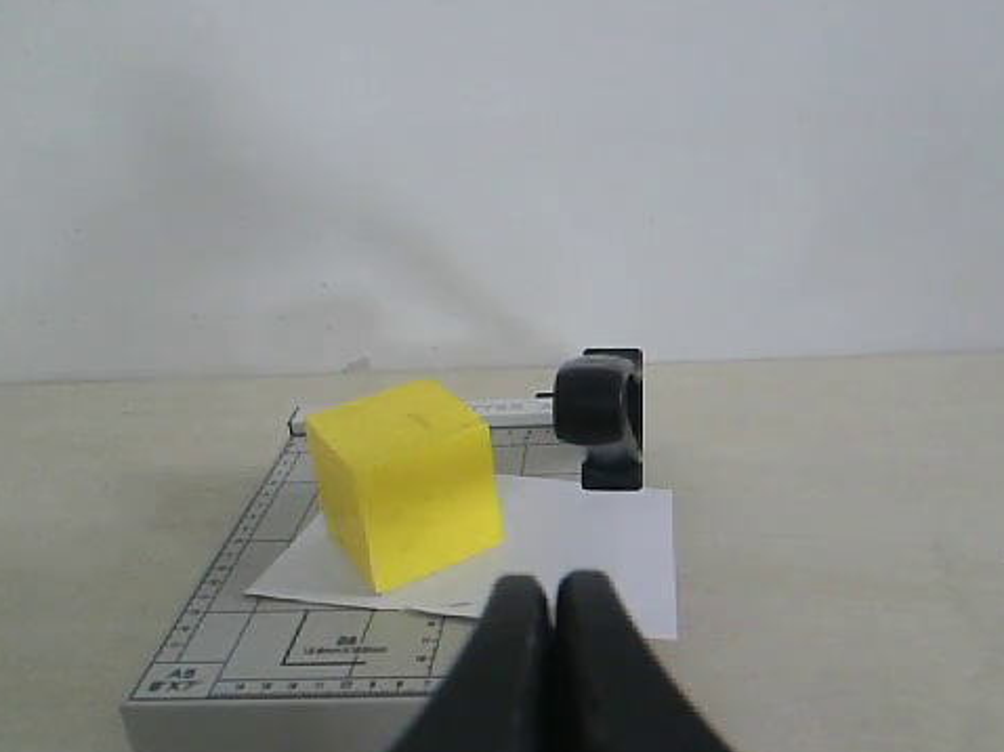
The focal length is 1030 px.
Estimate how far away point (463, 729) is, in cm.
8.3
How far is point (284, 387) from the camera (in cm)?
73.3
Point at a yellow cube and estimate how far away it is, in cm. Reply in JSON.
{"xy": [402, 456], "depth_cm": 41.9}
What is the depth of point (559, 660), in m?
0.097
